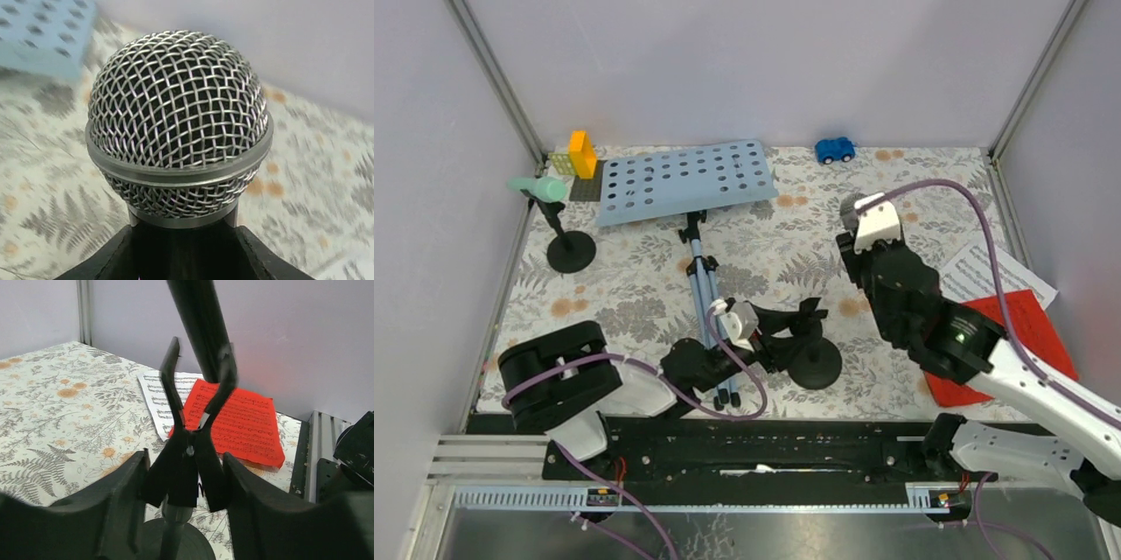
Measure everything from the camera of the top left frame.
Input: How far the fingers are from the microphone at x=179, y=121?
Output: 6 centimeters.
